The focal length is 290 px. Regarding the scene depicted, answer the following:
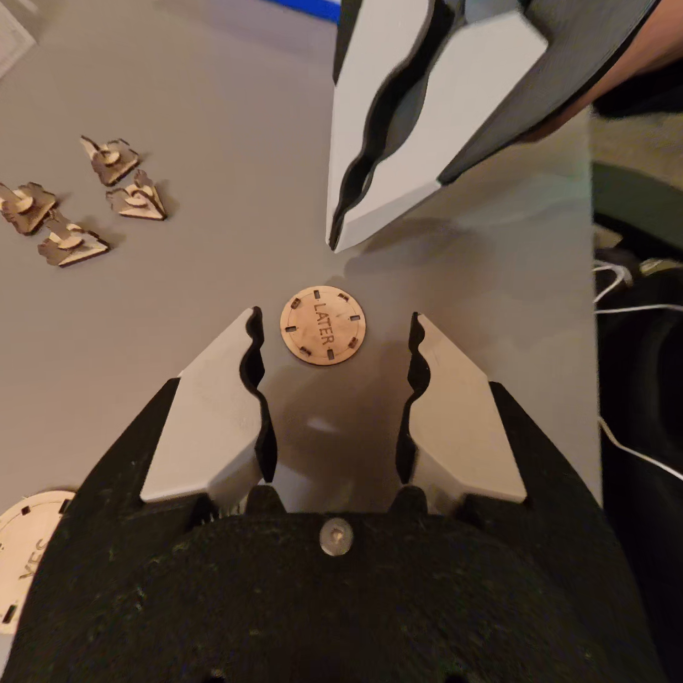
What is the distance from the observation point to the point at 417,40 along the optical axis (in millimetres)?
92

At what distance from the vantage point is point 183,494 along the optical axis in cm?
6.0

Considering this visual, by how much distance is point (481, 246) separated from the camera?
0.707 ft

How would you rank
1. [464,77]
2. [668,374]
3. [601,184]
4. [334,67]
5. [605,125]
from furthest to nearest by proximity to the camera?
1. [605,125]
2. [601,184]
3. [668,374]
4. [334,67]
5. [464,77]

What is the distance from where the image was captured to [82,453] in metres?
0.144

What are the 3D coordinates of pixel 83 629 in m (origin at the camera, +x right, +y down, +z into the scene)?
(-0.038, 0.043, 0.043)

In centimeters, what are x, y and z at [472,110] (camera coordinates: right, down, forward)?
(4.1, -7.3, 9.0)

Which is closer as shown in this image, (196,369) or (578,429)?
(196,369)

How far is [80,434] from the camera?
146 mm

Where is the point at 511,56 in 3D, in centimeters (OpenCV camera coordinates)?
(4.8, -8.0, 8.1)

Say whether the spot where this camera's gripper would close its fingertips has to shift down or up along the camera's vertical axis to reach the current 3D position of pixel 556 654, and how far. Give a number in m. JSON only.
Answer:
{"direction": "down", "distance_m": 0.057}

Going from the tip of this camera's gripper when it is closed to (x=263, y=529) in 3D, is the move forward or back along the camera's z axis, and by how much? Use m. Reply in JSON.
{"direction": "back", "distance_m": 0.102}

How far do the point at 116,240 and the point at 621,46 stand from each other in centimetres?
24.1

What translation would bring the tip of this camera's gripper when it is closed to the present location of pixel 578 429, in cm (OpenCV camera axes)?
(14.6, 6.9, 2.4)

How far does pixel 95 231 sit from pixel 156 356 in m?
0.097

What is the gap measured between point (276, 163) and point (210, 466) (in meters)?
0.226

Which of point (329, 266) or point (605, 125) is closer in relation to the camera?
point (329, 266)

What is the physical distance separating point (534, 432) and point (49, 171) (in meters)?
0.307

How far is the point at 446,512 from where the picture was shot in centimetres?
6.8

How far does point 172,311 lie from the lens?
0.172 m

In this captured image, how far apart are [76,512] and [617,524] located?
9.68 inches

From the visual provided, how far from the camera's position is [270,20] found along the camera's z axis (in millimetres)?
274

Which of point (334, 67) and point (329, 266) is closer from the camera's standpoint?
point (334, 67)

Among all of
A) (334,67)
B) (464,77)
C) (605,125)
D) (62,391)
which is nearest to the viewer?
(464,77)

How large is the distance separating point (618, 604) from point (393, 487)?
116 millimetres

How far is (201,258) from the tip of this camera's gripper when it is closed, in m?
0.104

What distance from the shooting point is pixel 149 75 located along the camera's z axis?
233mm
